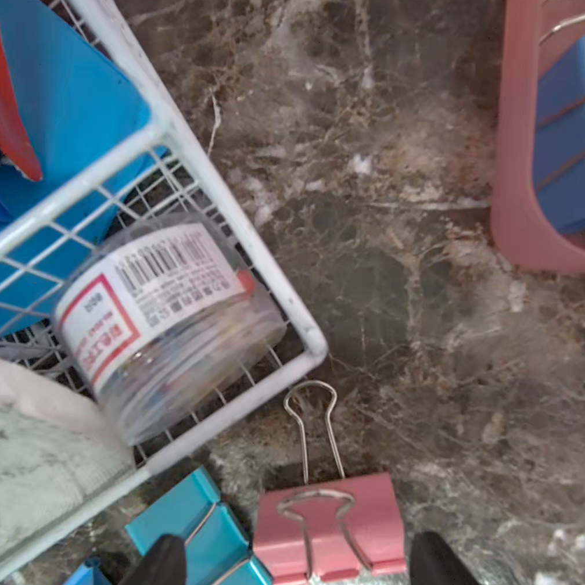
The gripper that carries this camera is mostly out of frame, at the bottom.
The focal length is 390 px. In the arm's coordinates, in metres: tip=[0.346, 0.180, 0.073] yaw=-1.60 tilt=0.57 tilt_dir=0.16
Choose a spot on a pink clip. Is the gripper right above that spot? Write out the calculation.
Pink clip: at (329, 530)
Where the gripper would land: (311, 494)
Gap right in the picture ≈ 0.007 m
Gap up in the picture ≈ -0.008 m
Picture right, in the arm's axes = (cos(yaw), sin(yaw)) = (cos(-1.60), sin(-1.60)) = (-0.029, -1.000)
Picture up, in the arm's axes = (-sin(yaw), cos(yaw)) = (1.000, -0.029)
Move = gap right × picture right + gap up × picture up = 0.007 × (-0.029, -1.000) + (-0.008) × (1.000, -0.029) = (-0.008, -0.007) m
New position = tip + move = (0.346, 0.180) + (-0.008, -0.007) = (0.338, 0.173) m
Distance to move = √((-0.008)² + (-0.007)²) = 0.011 m
Lined up (within 0.02 m)? 0.011 < 0.02, so yes
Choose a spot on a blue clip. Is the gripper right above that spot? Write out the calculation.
Blue clip: at (229, 576)
Where the gripper would land: (311, 494)
Gap right in the picture ≈ -0.030 m
Gap up in the picture ≈ -0.028 m
Picture right, in the arm's axes = (cos(yaw), sin(yaw)) = (cos(-1.60), sin(-1.60)) = (-0.029, -1.000)
Picture up, in the arm's axes = (-sin(yaw), cos(yaw)) = (1.000, -0.029)
Move = gap right × picture right + gap up × picture up = -0.030 × (-0.029, -1.000) + (-0.028) × (1.000, -0.029) = (-0.027, 0.031) m
New position = tip + move = (0.346, 0.180) + (-0.027, 0.031) = (0.319, 0.211) m
Distance to move = √((-0.027)² + 0.031²) = 0.041 m
Lined up (within 0.02 m)? 0.041 ≥ 0.02, so no
